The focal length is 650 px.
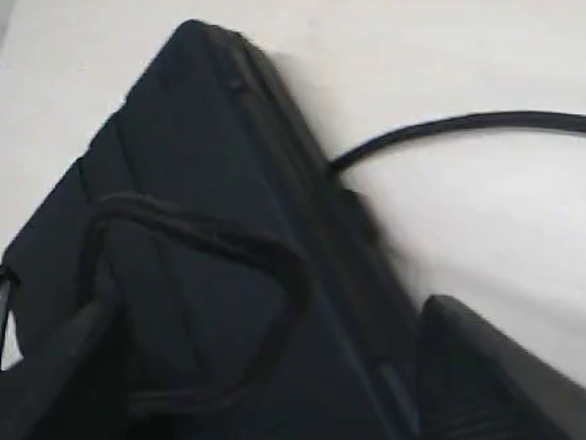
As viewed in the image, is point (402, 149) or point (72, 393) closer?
point (72, 393)

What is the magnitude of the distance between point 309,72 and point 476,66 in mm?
91

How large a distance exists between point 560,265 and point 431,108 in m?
0.089

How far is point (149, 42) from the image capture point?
1.474 feet

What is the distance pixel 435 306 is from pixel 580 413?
0.118ft

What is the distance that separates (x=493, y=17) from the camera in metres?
0.285

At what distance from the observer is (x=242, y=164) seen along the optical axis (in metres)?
0.276

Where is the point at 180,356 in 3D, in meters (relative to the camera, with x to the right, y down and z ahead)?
(-0.050, 0.060, 0.286)

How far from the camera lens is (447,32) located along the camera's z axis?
0.297m

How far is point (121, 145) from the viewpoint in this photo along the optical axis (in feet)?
1.112

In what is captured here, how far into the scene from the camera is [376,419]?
226 mm

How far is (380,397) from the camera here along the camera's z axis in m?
0.226

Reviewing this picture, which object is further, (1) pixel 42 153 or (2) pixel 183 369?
(1) pixel 42 153

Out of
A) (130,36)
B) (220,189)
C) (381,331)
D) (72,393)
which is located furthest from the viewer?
(130,36)

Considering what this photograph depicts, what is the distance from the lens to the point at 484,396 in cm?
9.3

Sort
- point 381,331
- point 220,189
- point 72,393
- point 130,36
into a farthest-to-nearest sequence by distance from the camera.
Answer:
point 130,36 → point 220,189 → point 381,331 → point 72,393

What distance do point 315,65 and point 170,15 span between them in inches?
5.86

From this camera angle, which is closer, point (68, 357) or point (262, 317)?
point (68, 357)

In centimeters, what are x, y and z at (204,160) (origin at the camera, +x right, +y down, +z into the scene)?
(-4.0, -2.7, 29.3)

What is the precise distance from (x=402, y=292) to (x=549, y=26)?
0.124 meters

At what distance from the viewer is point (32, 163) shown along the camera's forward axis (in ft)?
1.749

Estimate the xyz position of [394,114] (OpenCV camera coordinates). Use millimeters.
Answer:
(48, -50, 307)

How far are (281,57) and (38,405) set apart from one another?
0.995 feet
